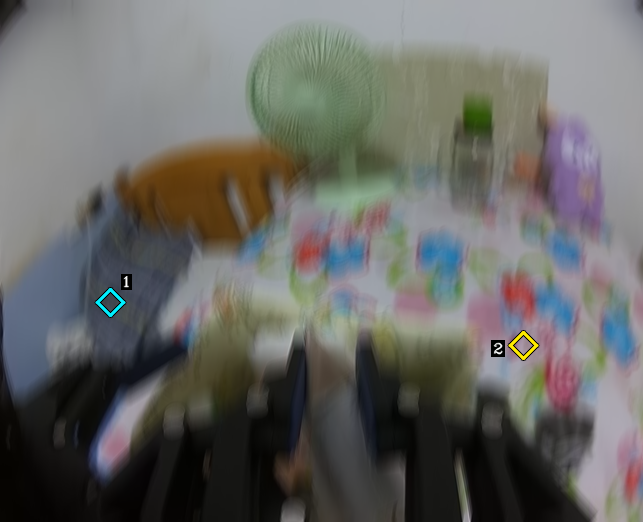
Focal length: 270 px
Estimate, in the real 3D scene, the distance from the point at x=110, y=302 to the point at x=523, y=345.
Approximately 107.3 centimetres

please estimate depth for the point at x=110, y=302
Approximately 72.9 centimetres

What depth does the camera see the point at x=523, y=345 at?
Approximately 21.8 centimetres

